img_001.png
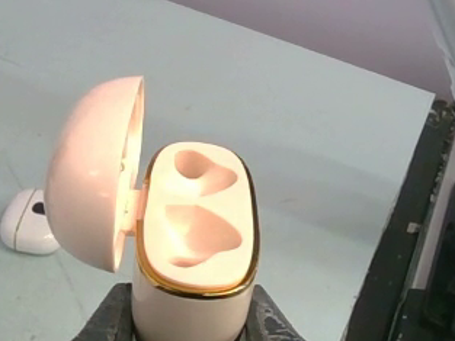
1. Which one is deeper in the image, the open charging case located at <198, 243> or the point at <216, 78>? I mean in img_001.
The point at <216, 78>
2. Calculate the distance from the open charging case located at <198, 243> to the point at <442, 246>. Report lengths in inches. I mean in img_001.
Roughly 16.2 inches
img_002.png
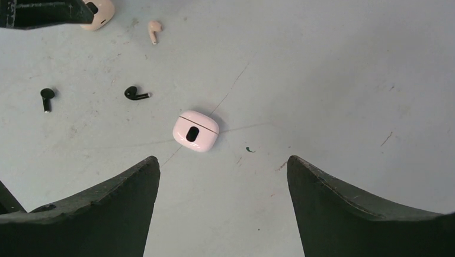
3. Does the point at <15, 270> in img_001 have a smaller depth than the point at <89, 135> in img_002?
No
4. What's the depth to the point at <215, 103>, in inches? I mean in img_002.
Roughly 13.2 inches
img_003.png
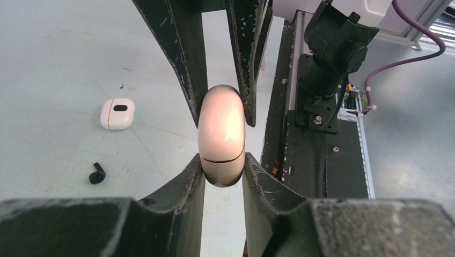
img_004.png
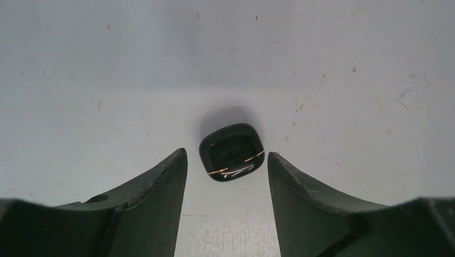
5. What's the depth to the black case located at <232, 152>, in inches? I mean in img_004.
Roughly 7.5 inches
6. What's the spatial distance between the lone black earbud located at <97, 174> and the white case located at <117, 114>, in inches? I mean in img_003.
Roughly 3.5 inches
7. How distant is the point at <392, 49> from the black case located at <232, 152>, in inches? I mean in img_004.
Roughly 6.6 inches
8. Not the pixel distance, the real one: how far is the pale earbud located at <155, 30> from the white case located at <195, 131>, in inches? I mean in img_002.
Roughly 6.1 inches
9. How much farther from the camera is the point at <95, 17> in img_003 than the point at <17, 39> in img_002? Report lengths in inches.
6.2 inches
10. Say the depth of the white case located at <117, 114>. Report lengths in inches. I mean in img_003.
Roughly 12.8 inches
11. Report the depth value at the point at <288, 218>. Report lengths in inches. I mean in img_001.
Roughly 19.6 inches
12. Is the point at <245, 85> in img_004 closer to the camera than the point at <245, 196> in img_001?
No
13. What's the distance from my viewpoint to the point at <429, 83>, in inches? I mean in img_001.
Roughly 29.9 inches
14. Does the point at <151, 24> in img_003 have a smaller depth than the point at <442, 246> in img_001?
Yes
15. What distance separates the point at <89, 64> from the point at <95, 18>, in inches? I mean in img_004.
Roughly 1.5 inches
